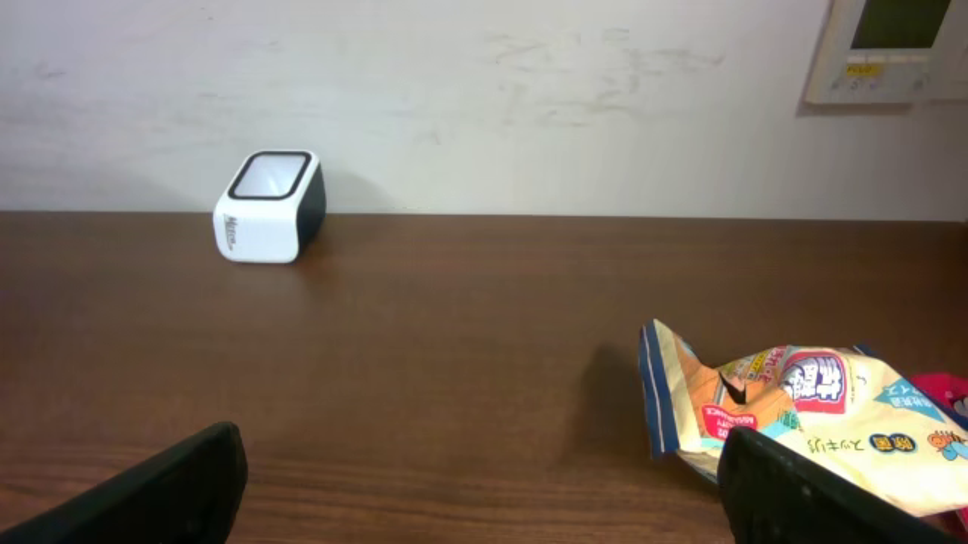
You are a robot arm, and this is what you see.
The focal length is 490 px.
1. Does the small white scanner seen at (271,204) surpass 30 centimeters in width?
nope
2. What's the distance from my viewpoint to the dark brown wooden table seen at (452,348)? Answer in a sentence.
The camera sees the dark brown wooden table seen at (452,348) at a depth of 39.7 centimeters.
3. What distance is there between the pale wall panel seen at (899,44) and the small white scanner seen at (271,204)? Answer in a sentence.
The distance separating the pale wall panel seen at (899,44) and the small white scanner seen at (271,204) is roughly 68.5 centimeters.
